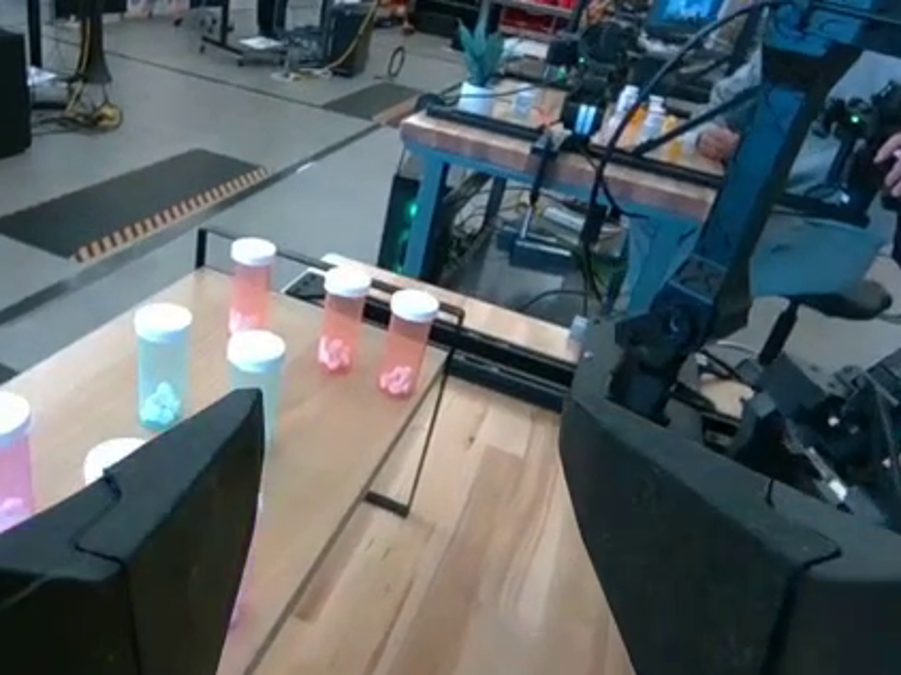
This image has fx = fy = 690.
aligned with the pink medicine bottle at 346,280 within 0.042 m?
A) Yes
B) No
B)

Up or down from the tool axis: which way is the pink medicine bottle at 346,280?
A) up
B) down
B)

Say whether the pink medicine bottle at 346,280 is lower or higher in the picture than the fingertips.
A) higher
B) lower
A)

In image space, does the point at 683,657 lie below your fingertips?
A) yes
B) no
A)

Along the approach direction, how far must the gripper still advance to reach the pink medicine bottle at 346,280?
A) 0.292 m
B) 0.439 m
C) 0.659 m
A)

